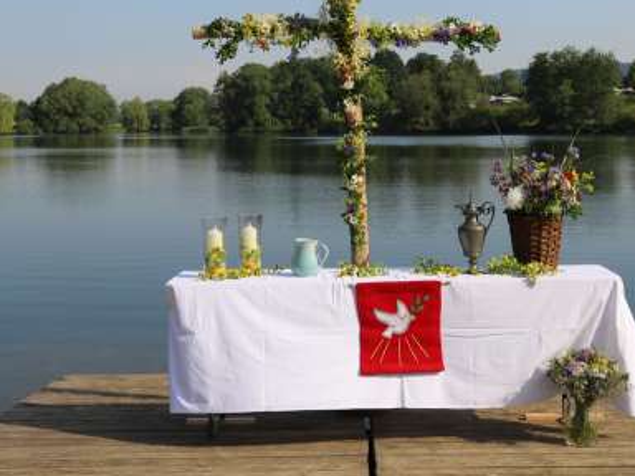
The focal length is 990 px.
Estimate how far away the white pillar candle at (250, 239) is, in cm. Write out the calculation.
Opposite edges: (247, 220), (250, 253)
True span ≈ 21.2 cm
Span in pixels = √((250 - 247)² + (253 - 220)²) = 33 px
Distance from the camera = focal length × true span / span in pixels = 990 × 21.2 / 33 = 636.0 cm
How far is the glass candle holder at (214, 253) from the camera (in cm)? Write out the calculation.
Opposite edges: (215, 221), (215, 278)
True span ≈ 36.1 cm
Span in pixels = 278 - 221 = 57 px
Distance from the camera = focal length × true span / span in pixels = 990 × 36.1 / 57 = 627.0 cm
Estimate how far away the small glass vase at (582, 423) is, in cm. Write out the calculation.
Opposite edges: (580, 401), (580, 446)
True span ≈ 27.7 cm
Span in pixels = 446 - 401 = 45 px
Distance from the camera = focal length × true span / span in pixels = 990 × 27.7 / 45 = 609.4 cm
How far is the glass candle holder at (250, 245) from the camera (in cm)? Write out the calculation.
Opposite edges: (249, 215), (251, 275)
True span ≈ 38.1 cm
Span in pixels = √((251 - 249)² + (275 - 215)²) = 60 px
Distance from the camera = focal length × true span / span in pixels = 990 × 38.1 / 60 = 628.6 cm
